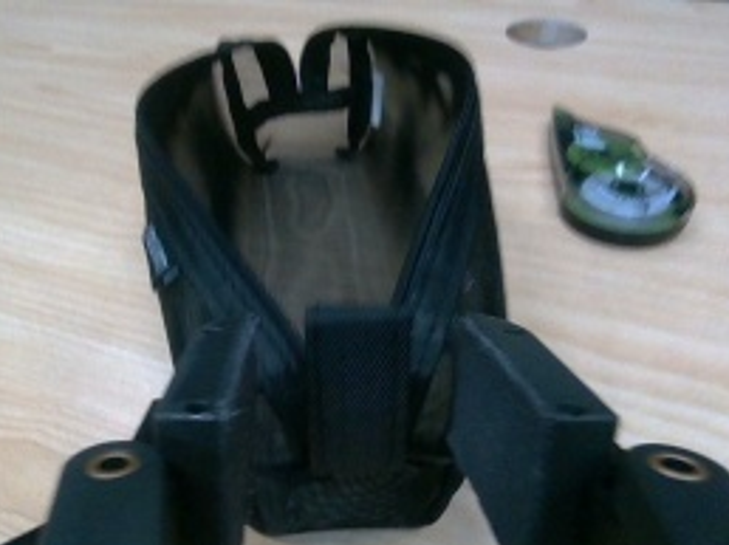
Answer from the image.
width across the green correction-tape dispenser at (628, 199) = 5.6 cm
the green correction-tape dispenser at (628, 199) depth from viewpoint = 24.0 cm
